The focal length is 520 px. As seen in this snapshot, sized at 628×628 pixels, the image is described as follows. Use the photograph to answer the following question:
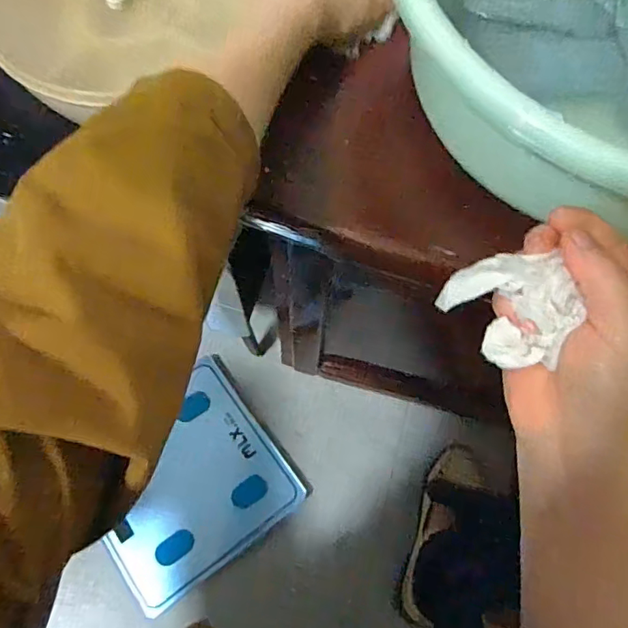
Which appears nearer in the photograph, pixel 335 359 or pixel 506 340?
pixel 506 340

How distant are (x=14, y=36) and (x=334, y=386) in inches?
24.07

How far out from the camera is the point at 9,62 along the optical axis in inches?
19.30

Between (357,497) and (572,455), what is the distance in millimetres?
584

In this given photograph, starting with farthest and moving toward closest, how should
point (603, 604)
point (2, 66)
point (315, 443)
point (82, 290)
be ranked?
point (315, 443) > point (2, 66) > point (603, 604) > point (82, 290)

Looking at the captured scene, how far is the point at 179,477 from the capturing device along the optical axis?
2.588ft

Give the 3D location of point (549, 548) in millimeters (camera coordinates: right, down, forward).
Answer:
(120, 120, 266)

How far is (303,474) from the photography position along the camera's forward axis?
804 mm

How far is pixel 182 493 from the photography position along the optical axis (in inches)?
30.86

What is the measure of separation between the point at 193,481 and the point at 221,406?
11.9 centimetres

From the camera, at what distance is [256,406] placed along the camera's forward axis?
0.84m

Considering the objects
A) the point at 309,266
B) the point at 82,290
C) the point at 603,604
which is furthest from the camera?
the point at 309,266

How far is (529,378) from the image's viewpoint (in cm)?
27.6

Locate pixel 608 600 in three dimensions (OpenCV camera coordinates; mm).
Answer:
(142, 138, 251)

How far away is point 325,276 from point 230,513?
38.1cm

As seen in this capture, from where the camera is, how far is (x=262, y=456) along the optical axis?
2.630 feet

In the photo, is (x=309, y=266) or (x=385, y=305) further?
(x=385, y=305)

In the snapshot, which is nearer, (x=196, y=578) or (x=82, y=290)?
(x=82, y=290)

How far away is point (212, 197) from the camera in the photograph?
0.26 m

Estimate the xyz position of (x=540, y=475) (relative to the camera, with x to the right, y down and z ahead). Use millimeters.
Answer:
(114, 81, 263)

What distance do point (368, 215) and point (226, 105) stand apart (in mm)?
230

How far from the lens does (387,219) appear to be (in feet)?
1.58

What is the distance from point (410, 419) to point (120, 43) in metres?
0.64
